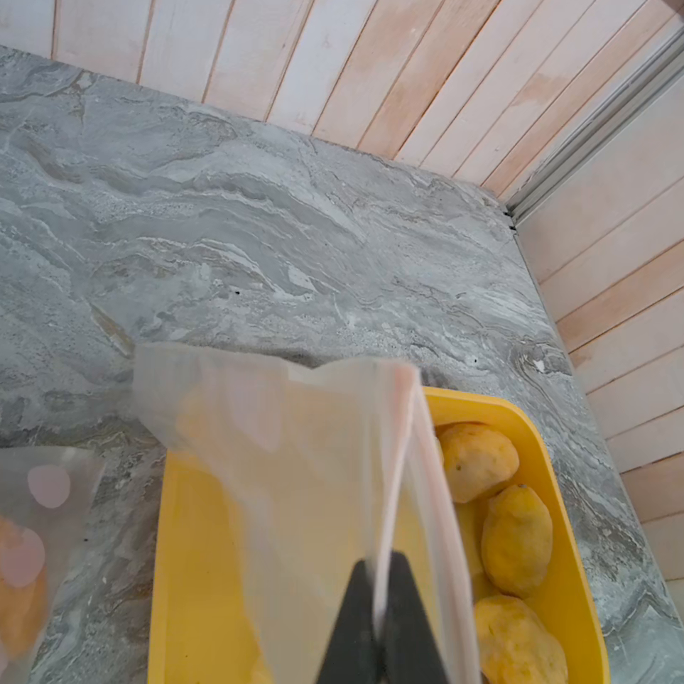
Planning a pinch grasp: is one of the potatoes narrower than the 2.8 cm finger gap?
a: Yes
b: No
b
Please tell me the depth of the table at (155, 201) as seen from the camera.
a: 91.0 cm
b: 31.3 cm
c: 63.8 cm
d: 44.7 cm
d
